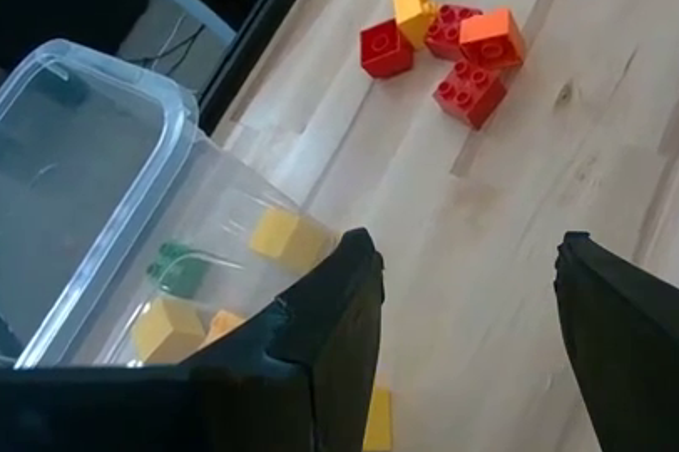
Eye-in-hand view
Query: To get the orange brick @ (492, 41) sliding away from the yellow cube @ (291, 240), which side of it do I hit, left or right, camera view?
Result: Left
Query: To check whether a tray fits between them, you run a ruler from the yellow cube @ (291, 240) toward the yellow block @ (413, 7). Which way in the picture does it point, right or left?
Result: Right
